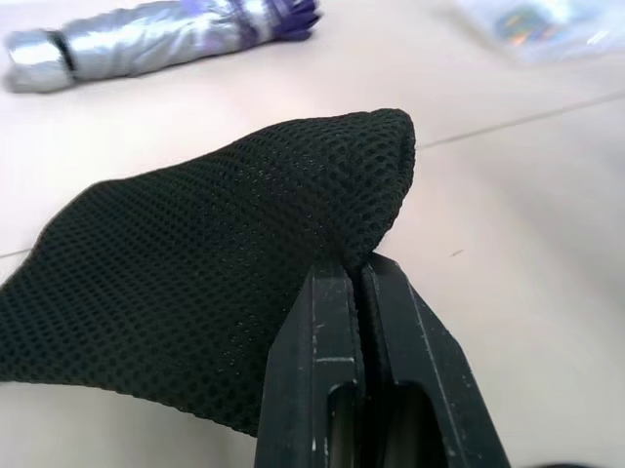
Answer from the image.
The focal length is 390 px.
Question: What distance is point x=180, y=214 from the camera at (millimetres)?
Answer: 144 mm

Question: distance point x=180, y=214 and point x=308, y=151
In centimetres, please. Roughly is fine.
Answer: 6 cm

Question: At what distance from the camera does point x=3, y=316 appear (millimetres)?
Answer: 137 mm

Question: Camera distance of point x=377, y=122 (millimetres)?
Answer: 111 mm

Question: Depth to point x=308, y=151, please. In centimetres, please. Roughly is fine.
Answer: 11 cm

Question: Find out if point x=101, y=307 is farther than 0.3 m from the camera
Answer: no

